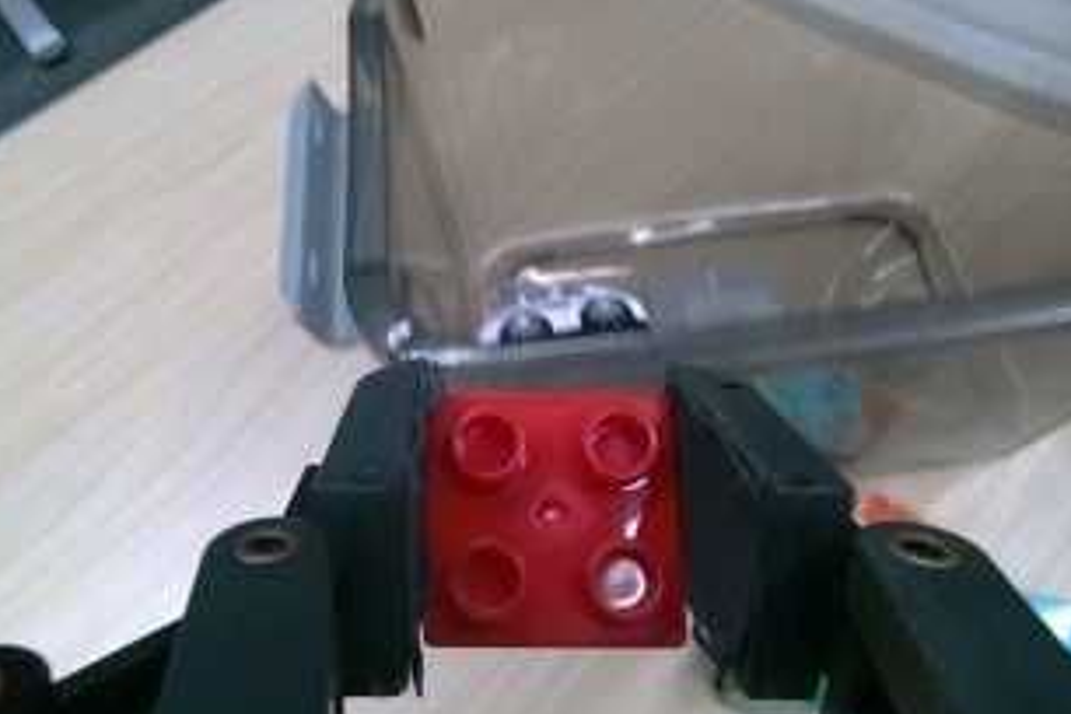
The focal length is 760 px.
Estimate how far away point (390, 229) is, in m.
0.183
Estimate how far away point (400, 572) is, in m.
0.077
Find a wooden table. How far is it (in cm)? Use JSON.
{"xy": [5, 390], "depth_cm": 32.8}
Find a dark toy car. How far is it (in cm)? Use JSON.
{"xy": [565, 316], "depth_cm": 26.0}
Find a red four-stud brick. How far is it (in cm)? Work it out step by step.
Location: (547, 526)
Endpoints: (554, 393), (554, 645)
Size in pixels = 645 - 393 = 252 px
Physical size ≈ 3.3 cm
Distance from the camera = focal length × physical size / size in pixels = 760 × 3.3 / 252 = 10.0 cm
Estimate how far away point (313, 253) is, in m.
0.203
